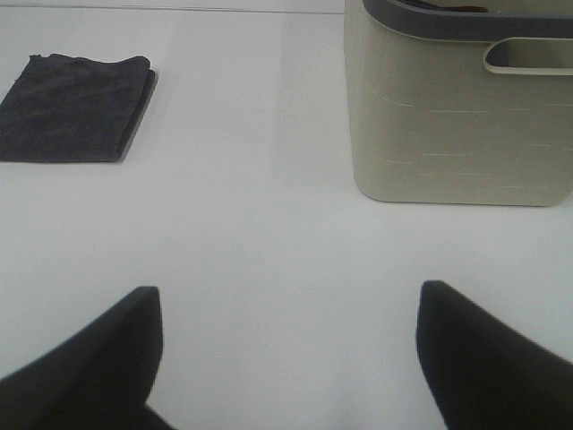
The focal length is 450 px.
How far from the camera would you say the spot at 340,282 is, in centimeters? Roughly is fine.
40
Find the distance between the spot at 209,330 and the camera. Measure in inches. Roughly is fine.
15
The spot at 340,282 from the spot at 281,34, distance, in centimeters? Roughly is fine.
41
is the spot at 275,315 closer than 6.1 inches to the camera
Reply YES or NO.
NO
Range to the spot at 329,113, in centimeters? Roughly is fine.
55
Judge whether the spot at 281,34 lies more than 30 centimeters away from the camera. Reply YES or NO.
YES
